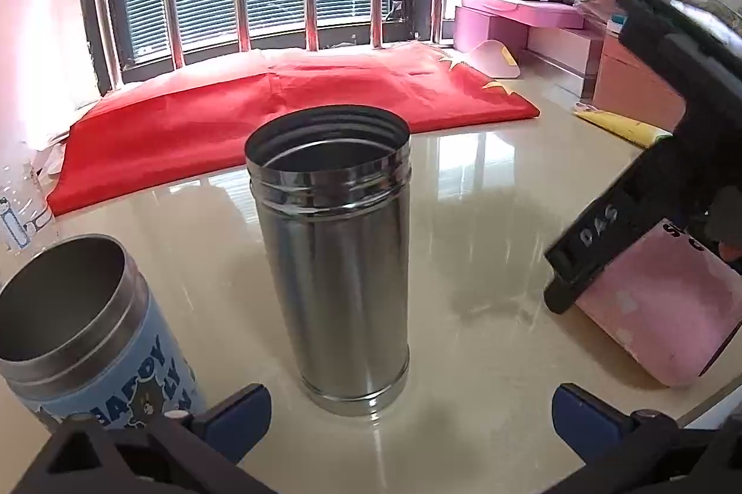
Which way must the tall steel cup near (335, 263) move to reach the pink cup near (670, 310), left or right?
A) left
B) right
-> B
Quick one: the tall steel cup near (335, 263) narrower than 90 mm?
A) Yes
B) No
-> A
